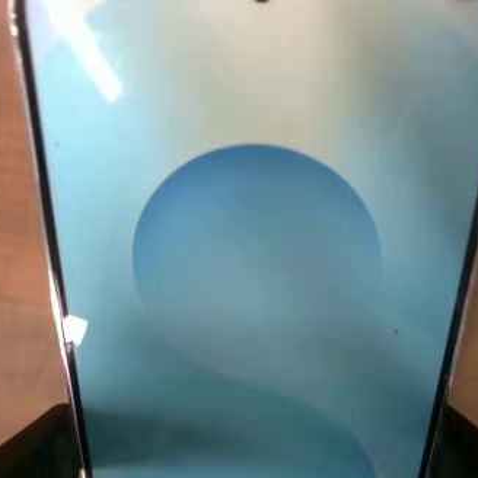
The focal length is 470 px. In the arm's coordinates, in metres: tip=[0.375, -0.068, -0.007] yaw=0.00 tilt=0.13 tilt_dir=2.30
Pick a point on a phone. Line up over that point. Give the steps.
Phone: pixel (268, 133)
Where the gripper would land: (254, 430)
Error right in the image ≈ 0.002 m
Error up in the image ≈ 0.059 m
Image right, in the arm's axes = (cos(yaw), sin(yaw)) = (cos(0.00), sin(0.00)) = (1.000, 0.000)
Image up, in the arm's axes = (-sin(yaw), cos(yaw)) = (0.000, 1.000)
Move = error right * image right + error up * image up = 0.002 * (1.000, 0.000) + 0.059 * (0.000, 1.000) = (0.002, 0.059) m
Goal = tip + move = (0.375, -0.068) + (0.002, 0.059) = (0.377, -0.009) m
Length of the move = sqrt(0.002^2 + 0.059^2) = 0.059 m
Already lined up (within 0.02 m)? 0.059 >= 0.02, so no
